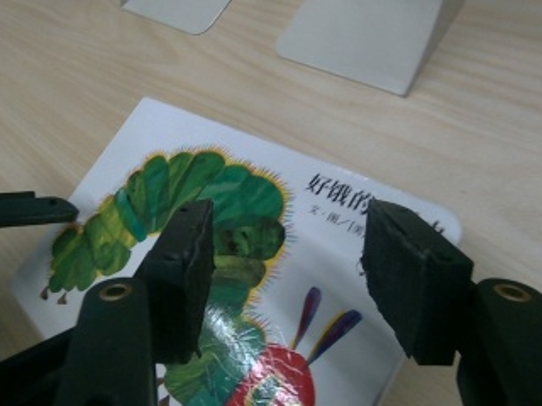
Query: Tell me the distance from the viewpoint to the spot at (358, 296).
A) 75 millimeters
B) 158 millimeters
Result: B) 158 millimeters
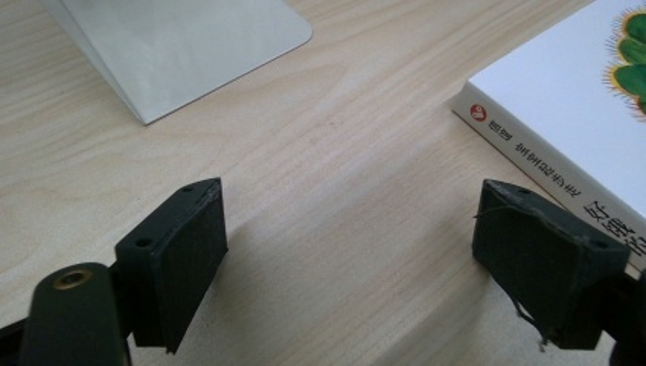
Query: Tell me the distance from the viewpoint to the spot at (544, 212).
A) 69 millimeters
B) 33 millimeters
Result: A) 69 millimeters
